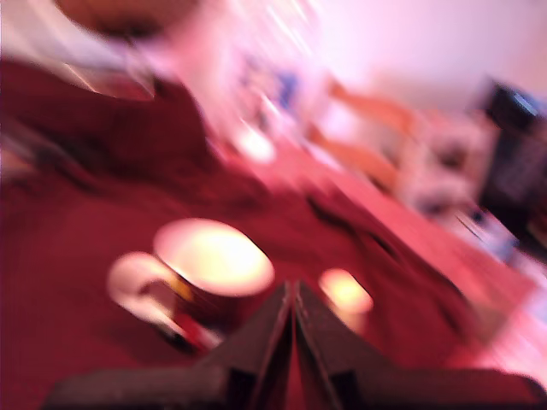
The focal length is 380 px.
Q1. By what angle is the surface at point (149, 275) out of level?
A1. 86°.

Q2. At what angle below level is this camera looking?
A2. 26°.

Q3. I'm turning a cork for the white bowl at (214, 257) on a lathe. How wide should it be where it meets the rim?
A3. 8 cm.

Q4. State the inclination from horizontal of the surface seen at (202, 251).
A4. 76°.

